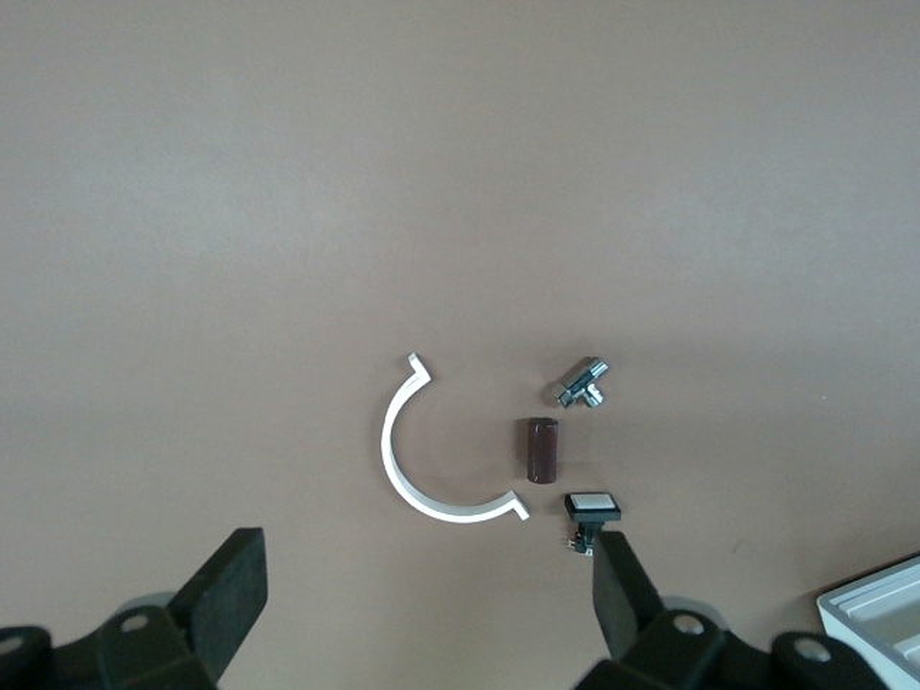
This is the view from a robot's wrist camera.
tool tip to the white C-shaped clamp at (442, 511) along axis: 38.6cm
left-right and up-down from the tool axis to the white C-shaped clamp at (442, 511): 1.3cm left, 13.3cm down
